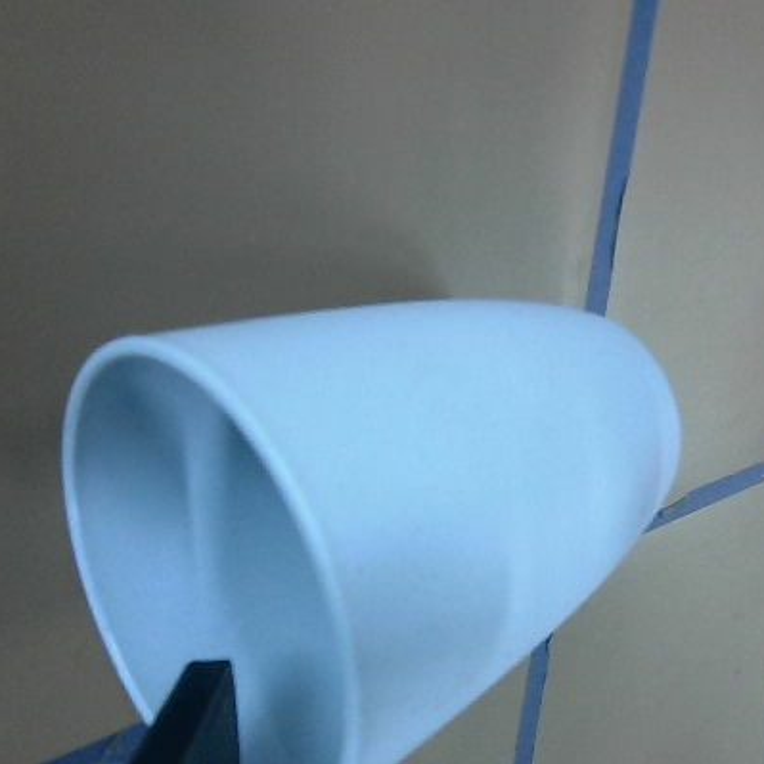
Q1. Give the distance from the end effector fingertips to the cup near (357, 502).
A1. Estimated at 2.1 in.

